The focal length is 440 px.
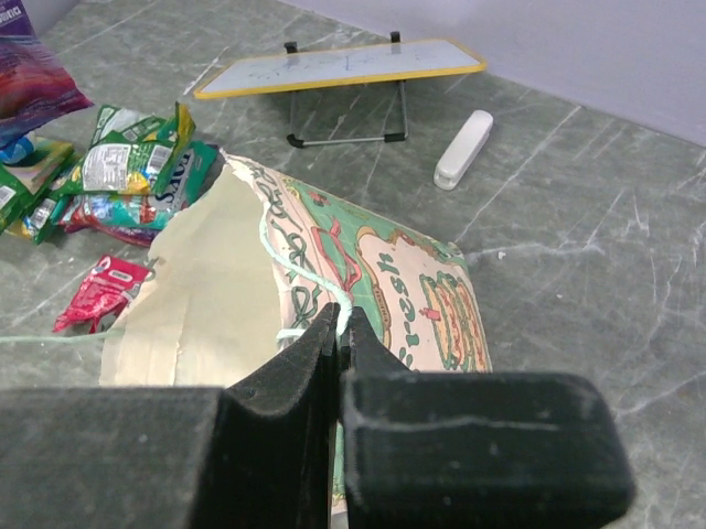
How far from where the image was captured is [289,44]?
596 mm

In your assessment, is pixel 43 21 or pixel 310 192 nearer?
pixel 310 192

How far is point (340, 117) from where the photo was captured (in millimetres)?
582

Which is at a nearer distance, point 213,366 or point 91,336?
point 213,366

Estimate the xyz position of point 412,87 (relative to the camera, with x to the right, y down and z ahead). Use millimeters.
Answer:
(70, -241, 598)

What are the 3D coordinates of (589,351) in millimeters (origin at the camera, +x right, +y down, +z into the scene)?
(240, 94, 452)

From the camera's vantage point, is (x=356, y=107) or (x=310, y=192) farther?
(x=356, y=107)

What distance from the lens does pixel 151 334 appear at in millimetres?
300

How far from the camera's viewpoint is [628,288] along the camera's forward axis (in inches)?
18.76

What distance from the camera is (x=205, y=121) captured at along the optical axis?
0.588 meters

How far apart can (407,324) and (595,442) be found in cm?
21.4

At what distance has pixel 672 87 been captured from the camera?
1.663ft

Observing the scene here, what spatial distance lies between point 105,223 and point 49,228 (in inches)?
3.63

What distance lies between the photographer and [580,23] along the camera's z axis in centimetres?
49.6

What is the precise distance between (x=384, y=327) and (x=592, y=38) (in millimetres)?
481

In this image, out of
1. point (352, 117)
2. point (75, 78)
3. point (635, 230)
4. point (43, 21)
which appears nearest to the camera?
point (635, 230)

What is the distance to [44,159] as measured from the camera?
0.502 metres

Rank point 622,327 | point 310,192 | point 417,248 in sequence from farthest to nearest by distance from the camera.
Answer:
point 622,327, point 417,248, point 310,192

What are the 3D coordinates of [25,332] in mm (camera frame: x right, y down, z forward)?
(-378, 80, 483)

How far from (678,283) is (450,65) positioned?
347 mm

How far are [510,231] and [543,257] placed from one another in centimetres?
4.7

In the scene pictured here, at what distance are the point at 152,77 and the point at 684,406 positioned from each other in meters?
0.774

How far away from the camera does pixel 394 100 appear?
0.590 meters
